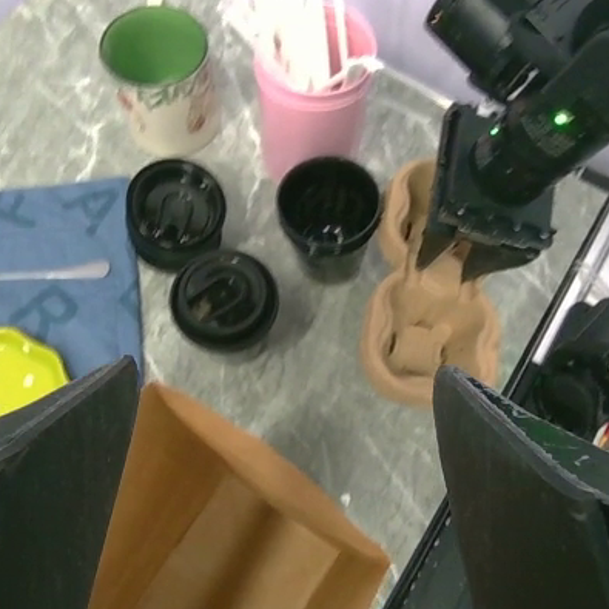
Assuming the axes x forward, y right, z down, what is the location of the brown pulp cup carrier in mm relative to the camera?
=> (508, 103, 13)
